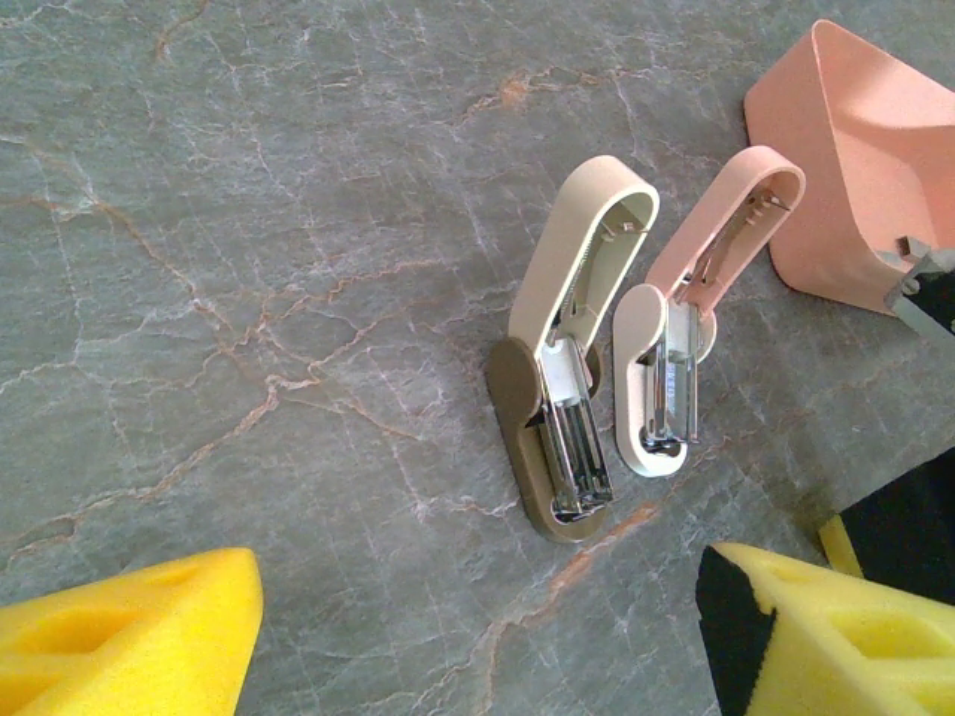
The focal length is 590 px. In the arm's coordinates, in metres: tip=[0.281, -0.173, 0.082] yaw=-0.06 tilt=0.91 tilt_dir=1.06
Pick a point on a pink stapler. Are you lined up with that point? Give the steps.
Pink stapler: at (690, 306)
Where the gripper would land, going straight down: (345, 572)
Offset right in the image ≈ 0.115 m
Offset up in the image ≈ 0.091 m
Image right, in the arm's axes = (cos(yaw), sin(yaw)) = (cos(-0.06), sin(-0.06)) = (0.998, -0.060)
Image up, in the arm's axes = (-sin(yaw), cos(yaw)) = (0.060, 0.998)
Move = offset right × image right + offset up × image up = 0.115 × (0.998, -0.060) + 0.091 × (0.060, 0.998) = (0.120, 0.084) m
Target = tip + move = (0.281, -0.173) + (0.120, 0.084) = (0.401, -0.089) m
Length of the move = √(0.120² + 0.084²) = 0.146 m
Lined up (within 0.02 m)? 0.146 ≥ 0.02, so no
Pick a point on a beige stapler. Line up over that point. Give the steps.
Beige stapler: at (575, 358)
Where the gripper would land, going straight down: (345, 572)
Offset right in the image ≈ 0.059 m
Offset up in the image ≈ 0.062 m
Image right, in the arm's axes = (cos(yaw), sin(yaw)) = (cos(-0.06), sin(-0.06)) = (0.998, -0.060)
Image up, in the arm's axes = (-sin(yaw), cos(yaw)) = (0.060, 0.998)
Move = offset right × image right + offset up × image up = 0.059 × (0.998, -0.060) + 0.062 × (0.060, 0.998) = (0.063, 0.058) m
Target = tip + move = (0.281, -0.173) + (0.063, 0.058) = (0.344, -0.115) m
Length of the move = √(0.063² + 0.058²) = 0.086 m
Lined up to begin with (within 0.02 m)? 0.086 ≥ 0.02, so no
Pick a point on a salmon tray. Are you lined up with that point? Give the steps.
Salmon tray: at (836, 164)
Where the gripper would land, going straight down: (345, 572)
Offset right in the image ≈ 0.188 m
Offset up in the image ≈ 0.163 m
Image right, in the arm's axes = (cos(yaw), sin(yaw)) = (cos(-0.06), sin(-0.06)) = (0.998, -0.060)
Image up, in the arm's axes = (-sin(yaw), cos(yaw)) = (0.060, 0.998)
Move = offset right × image right + offset up × image up = 0.188 × (0.998, -0.060) + 0.163 × (0.060, 0.998) = (0.197, 0.151) m
Target = tip + move = (0.281, -0.173) + (0.197, 0.151) = (0.478, -0.022) m
Length of the move = √(0.197² + 0.151²) = 0.248 m
Lined up (within 0.02 m)? 0.248 ≥ 0.02, so no
